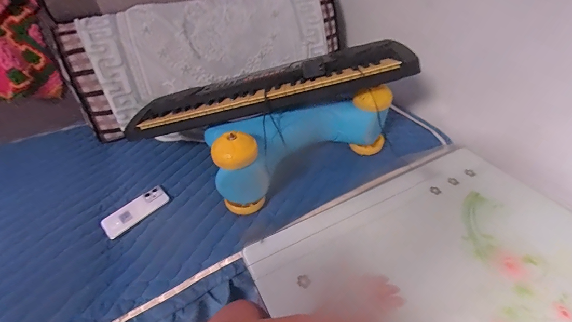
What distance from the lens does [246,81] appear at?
84.0 cm

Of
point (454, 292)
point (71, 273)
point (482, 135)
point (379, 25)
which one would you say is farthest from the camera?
point (379, 25)

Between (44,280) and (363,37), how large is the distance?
1.363 m

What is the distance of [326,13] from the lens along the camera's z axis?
1.171 metres

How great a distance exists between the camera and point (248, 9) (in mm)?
1064

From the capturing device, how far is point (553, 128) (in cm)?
88.3

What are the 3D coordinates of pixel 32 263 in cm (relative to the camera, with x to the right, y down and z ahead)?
(-55.5, 22.5, 65.3)

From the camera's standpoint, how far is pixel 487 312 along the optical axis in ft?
1.775

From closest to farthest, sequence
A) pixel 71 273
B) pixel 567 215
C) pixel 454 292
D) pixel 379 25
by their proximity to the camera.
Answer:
1. pixel 454 292
2. pixel 71 273
3. pixel 567 215
4. pixel 379 25

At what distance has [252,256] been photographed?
0.625 meters

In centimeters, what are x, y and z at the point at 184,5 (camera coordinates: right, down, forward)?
(-33.9, -51.4, 98.8)

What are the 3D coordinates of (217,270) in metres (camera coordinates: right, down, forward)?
(-0.151, 0.242, 0.658)

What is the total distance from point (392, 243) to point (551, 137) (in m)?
0.656

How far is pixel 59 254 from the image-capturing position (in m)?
0.669

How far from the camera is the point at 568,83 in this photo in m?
0.867

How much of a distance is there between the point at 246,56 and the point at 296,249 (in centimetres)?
72.1

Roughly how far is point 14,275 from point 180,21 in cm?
82.8

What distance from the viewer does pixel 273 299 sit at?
0.565m

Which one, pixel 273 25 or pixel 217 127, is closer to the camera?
pixel 217 127

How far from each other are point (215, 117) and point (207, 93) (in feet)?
0.445

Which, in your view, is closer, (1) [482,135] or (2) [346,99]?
(2) [346,99]

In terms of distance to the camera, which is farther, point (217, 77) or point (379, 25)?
point (379, 25)

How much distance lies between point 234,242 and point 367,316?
330 millimetres
